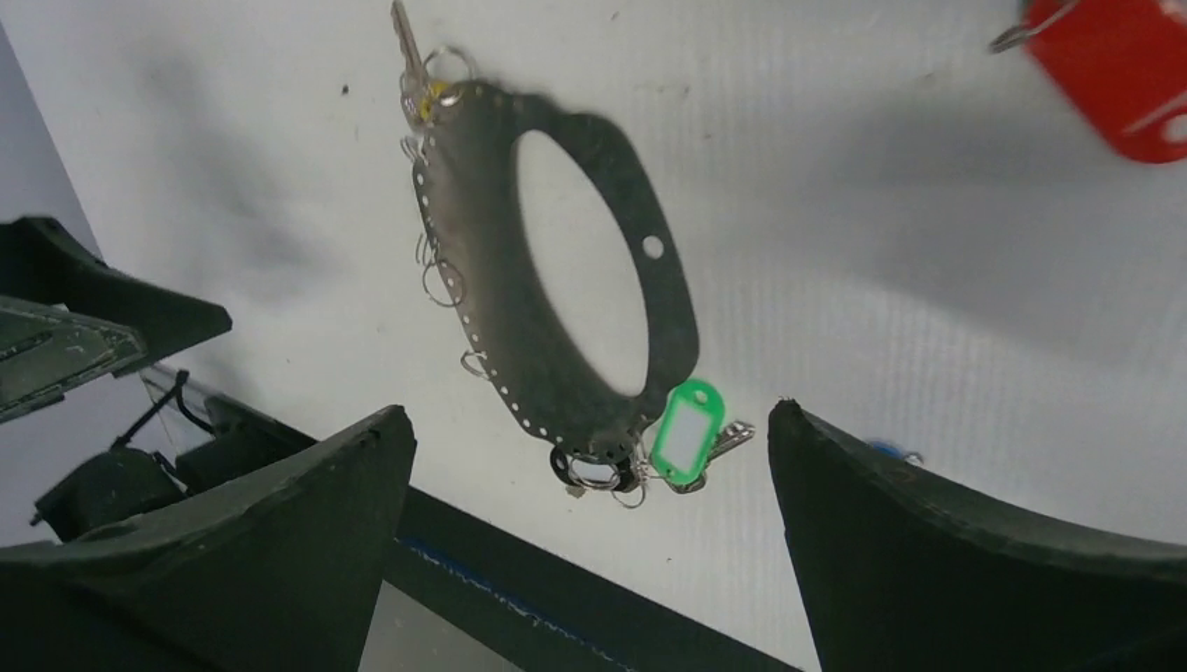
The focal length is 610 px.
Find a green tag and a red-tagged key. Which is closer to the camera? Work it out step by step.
Green tag: at (694, 413), depth: about 23.8 cm
Red-tagged key: at (1106, 45), depth: about 12.6 cm
Comparison: 12.6 < 23.8
Closer: red-tagged key
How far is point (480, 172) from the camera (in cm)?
25.8
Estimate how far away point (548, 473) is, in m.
0.311
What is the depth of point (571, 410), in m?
0.281
